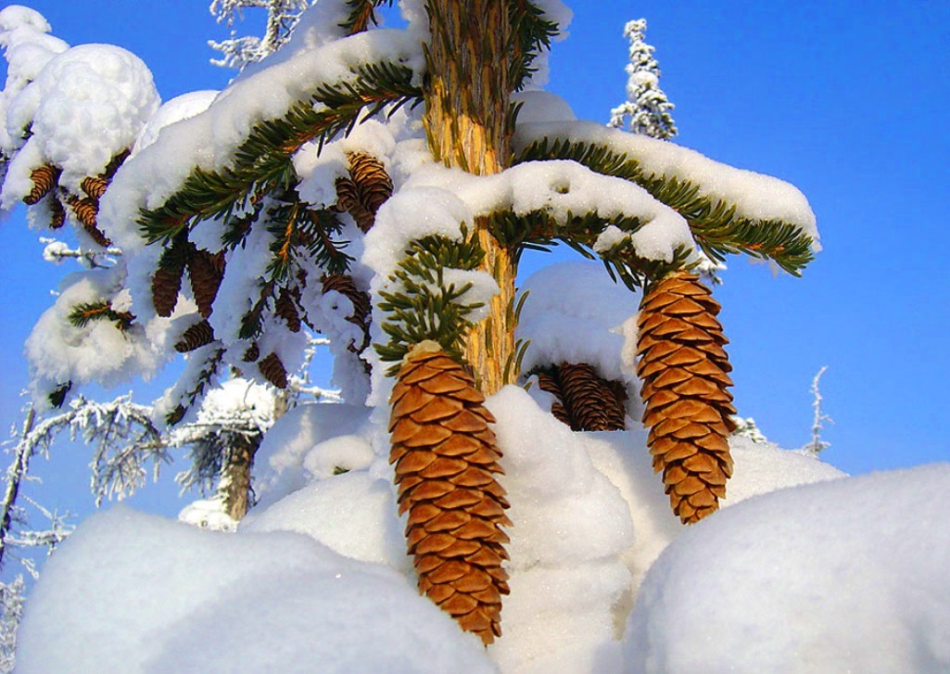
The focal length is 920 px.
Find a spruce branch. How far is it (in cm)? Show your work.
Position in the image: (691, 207)
Edges: (538, 141), (808, 260)
Apparent size = √((808 - 538)² + (260 - 141)²) = 295 px
True size ≈ 11.2 cm
Distance from the camera = focal length × true size / apparent size = 920 × 11.2 / 295 = 34.9 cm
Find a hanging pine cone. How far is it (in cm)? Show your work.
Position in the image: (449, 489)
Edges: (424, 344), (487, 643)
Apparent size = √((487 - 424)² + (643 - 344)²) = 306 px
True size ≈ 8.2 cm
Distance from the camera = focal length × true size / apparent size = 920 × 8.2 / 306 = 24.7 cm
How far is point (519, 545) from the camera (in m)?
0.276
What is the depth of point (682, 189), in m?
0.346
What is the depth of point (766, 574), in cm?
18.4
